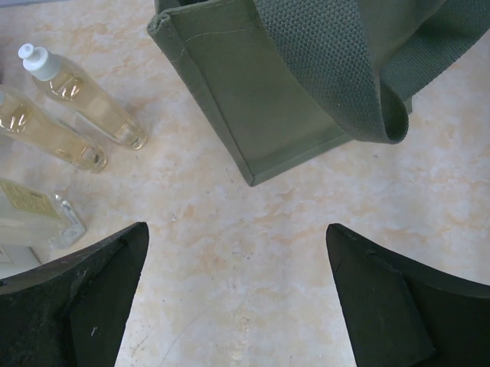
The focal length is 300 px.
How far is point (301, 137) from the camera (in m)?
0.366
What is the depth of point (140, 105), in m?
0.493
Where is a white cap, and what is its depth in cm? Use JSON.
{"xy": [43, 64], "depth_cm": 31.1}
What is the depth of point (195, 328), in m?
0.383
